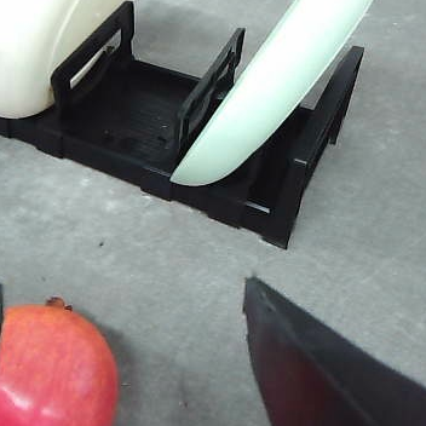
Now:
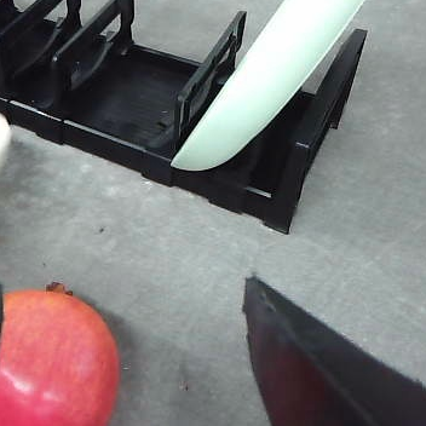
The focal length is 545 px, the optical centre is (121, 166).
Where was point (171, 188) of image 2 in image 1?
[170, 202]
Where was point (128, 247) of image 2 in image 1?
[128, 261]
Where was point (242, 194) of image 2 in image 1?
[241, 209]
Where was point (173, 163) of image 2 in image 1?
[173, 178]
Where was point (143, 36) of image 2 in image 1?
[143, 52]
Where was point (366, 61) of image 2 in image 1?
[363, 77]
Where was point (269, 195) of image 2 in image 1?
[268, 210]
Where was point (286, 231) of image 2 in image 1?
[284, 246]
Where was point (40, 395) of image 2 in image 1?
[39, 411]
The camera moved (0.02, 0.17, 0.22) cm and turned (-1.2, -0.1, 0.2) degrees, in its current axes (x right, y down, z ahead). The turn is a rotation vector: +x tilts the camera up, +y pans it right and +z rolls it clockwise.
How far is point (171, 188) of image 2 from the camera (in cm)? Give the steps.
Match in image 1: (170, 202)
Lens distortion: small
With the camera's turn undone = (170, 202) rotated by (1.2, 0.1, -0.2) degrees = (171, 190)
Parallax in y = 190 − 188 = 2 px, too small to triangulate
Depth ≈ 37.7 cm
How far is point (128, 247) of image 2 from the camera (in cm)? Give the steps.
Match in image 1: (128, 261)
Lens distortion: small
With the camera's turn undone = (128, 261) rotated by (1.2, 0.1, -0.2) degrees = (129, 249)
Parallax in y = 249 − 247 = 2 px, too small to triangulate
Depth ≈ 34.7 cm
